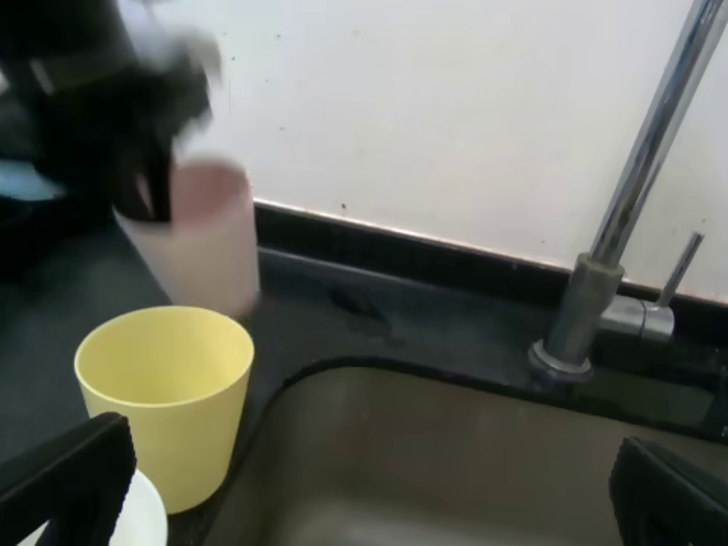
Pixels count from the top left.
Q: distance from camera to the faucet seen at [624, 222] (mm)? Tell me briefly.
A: Depth: 354 mm.
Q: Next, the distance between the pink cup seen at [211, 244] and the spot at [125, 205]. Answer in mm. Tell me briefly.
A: Close to 48 mm.
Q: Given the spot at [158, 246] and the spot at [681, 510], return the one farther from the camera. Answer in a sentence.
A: The spot at [158, 246], it's more distant.
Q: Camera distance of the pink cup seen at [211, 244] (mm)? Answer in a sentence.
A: Its depth is about 282 mm.
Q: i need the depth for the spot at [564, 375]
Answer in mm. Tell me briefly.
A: Looks like 398 mm.
